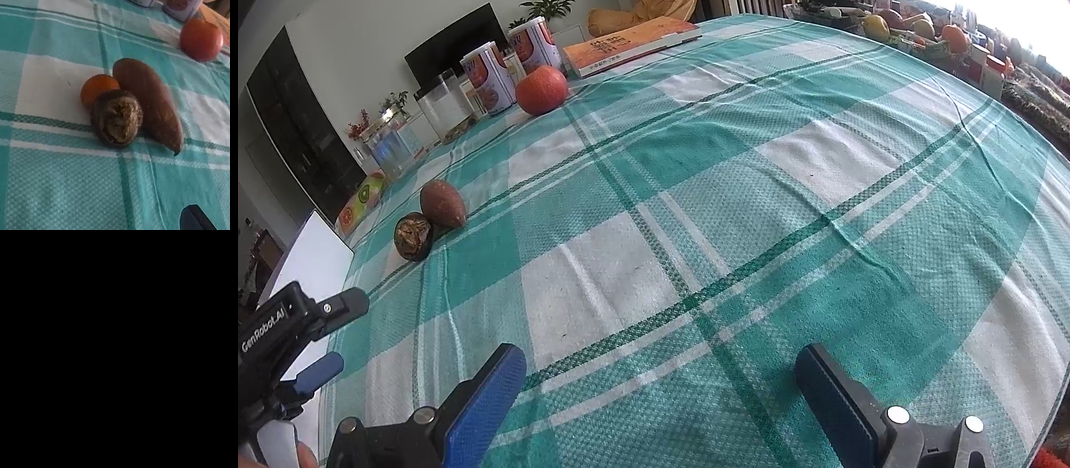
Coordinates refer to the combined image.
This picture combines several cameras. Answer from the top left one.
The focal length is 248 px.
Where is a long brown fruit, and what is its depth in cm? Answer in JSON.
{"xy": [149, 100], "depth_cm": 19.3}
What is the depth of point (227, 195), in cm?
19.9
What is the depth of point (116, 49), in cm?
27.4
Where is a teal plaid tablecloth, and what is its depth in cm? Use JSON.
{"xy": [47, 177], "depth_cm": 15.9}
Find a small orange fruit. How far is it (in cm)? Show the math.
Pixel: (95, 87)
Opposite edges: (80, 100), (112, 77)
Apparent span = √((112 − 80)² + (100 − 77)²) = 39 px
True span ≈ 3.1 cm
Distance = focal length × true span ÷ apparent span = 248 × 3.1 ÷ 39 = 19.7 cm
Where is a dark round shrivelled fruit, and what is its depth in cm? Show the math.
Pixel: (118, 117)
Opposite edges: (108, 92), (126, 146)
Apparent span = √((126 − 108)² + (146 − 92)²) = 57 px
True span ≈ 4.2 cm
Distance = focal length × true span ÷ apparent span = 248 × 4.2 ÷ 57 = 18.3 cm
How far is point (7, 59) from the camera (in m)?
0.212
